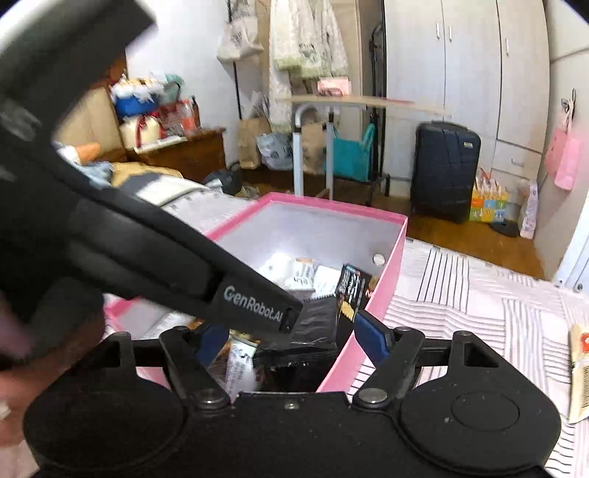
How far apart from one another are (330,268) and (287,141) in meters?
1.38

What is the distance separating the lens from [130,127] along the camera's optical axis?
39.51 inches

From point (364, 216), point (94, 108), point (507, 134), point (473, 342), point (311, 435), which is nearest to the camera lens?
point (311, 435)

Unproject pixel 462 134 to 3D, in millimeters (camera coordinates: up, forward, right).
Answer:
(618, 1097, 879)

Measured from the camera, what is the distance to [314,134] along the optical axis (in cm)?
142.3

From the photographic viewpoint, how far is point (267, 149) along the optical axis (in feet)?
5.36

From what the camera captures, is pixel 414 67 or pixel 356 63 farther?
pixel 356 63

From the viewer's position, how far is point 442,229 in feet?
4.41

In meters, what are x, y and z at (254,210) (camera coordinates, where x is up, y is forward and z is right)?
(0.068, 0.408, -0.054)

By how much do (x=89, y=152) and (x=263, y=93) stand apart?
1.29m

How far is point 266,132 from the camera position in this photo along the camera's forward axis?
1647 mm

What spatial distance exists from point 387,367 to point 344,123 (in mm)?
1853

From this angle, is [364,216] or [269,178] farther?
[269,178]

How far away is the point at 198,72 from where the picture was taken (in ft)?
4.49

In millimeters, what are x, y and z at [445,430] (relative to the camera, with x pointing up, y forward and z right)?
(-36, 41, 32)

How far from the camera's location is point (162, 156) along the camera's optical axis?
1033mm

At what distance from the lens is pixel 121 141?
1.02 m

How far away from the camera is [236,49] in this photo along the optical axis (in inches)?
53.73

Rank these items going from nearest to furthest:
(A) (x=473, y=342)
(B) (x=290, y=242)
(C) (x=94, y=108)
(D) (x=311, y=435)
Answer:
(D) (x=311, y=435) → (A) (x=473, y=342) → (B) (x=290, y=242) → (C) (x=94, y=108)

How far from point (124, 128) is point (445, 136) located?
5.121 feet

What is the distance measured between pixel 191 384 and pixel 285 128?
1460mm

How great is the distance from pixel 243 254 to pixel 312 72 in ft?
4.14

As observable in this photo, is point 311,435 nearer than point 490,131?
Yes
